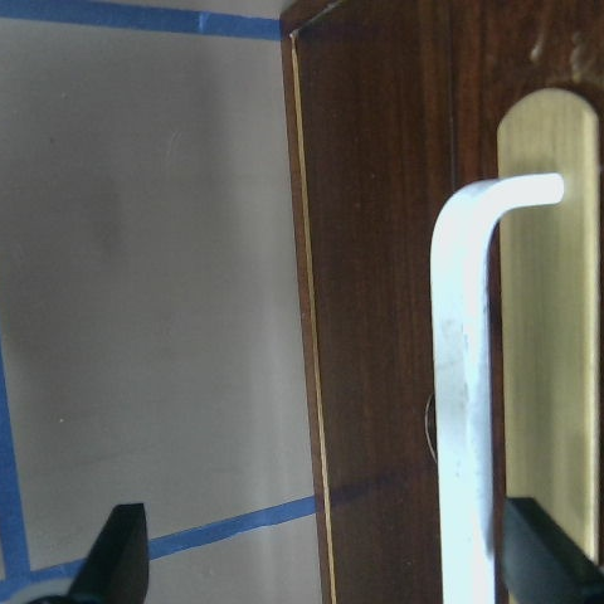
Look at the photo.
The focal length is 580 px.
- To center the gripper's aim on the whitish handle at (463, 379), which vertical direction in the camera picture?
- Up
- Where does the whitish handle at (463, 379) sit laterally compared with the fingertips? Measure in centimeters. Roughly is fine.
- Right: 3 cm
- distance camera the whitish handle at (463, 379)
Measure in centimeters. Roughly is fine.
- Approximately 14 cm
